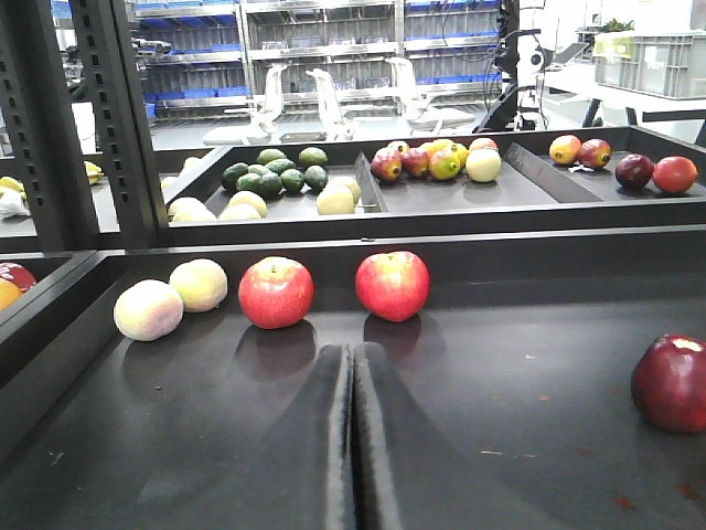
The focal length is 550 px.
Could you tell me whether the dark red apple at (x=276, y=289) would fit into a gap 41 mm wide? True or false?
False.
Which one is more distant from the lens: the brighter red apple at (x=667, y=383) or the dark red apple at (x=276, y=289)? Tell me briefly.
The dark red apple, I'd say.
